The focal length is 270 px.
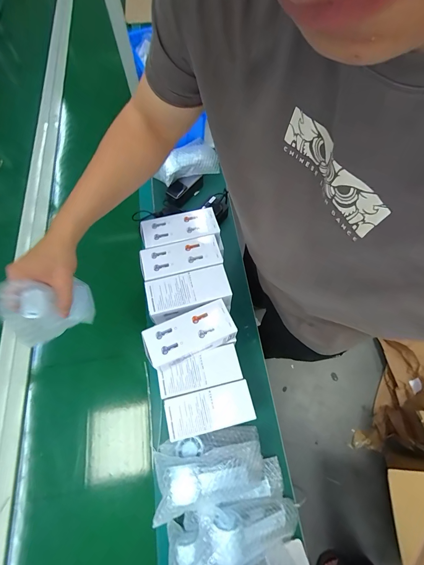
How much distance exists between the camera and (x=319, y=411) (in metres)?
1.311

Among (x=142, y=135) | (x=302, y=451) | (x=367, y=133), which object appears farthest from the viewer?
(x=302, y=451)

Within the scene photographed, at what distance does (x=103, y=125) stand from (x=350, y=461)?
2.119 m

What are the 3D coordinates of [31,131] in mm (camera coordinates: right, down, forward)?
(-1123, -941, 1663)

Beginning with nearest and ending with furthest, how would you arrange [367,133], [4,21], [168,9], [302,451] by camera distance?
[367,133] → [168,9] → [302,451] → [4,21]

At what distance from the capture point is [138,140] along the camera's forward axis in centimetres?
43.0

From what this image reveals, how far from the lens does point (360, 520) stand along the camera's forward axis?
1189 mm

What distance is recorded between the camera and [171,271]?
544 millimetres

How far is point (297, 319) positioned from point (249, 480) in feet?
1.071

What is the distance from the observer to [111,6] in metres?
0.761

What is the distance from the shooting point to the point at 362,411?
4.335 ft

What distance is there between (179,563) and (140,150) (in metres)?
0.726

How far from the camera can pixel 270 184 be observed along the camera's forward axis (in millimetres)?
324

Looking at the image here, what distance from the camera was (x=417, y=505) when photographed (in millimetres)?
866

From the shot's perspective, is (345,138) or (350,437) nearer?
(345,138)

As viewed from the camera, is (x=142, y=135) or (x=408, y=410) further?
(x=408, y=410)

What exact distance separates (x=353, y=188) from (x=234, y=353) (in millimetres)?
402

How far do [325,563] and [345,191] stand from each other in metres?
1.527

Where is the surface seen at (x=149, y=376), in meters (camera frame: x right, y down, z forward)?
(-0.157, 0.234, 0.671)

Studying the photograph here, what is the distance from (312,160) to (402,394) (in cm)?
150.3

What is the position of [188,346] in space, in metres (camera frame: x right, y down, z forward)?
(-0.042, 0.114, 0.483)

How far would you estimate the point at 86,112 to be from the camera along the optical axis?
1319 millimetres
